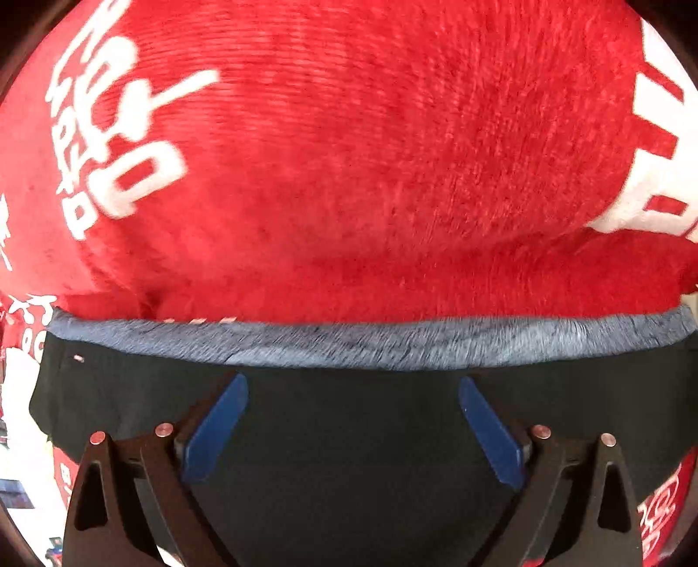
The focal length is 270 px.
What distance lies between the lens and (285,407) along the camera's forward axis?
0.17 meters

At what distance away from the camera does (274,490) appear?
131 millimetres

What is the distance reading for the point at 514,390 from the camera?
15.0 cm

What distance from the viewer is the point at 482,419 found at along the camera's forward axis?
90 mm

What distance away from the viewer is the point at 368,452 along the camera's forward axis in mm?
143

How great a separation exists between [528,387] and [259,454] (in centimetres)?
18.7

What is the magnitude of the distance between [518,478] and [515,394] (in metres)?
0.11

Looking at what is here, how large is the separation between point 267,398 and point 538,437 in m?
0.16

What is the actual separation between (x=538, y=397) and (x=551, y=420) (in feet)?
0.07

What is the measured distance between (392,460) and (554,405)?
11.9cm

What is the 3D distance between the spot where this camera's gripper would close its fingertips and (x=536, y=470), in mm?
97

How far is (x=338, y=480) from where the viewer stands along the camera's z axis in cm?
13.4

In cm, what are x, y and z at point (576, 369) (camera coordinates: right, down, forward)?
(17.6, 5.8, 14.8)

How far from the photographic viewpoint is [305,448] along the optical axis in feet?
0.49

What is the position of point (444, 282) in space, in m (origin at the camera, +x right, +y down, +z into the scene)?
(0.069, -0.009, 0.188)

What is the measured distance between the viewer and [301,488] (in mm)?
131

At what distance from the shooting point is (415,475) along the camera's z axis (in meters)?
0.13

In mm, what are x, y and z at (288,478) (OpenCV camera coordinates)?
(-38, 113, 136)

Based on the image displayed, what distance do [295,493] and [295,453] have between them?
0.088 ft
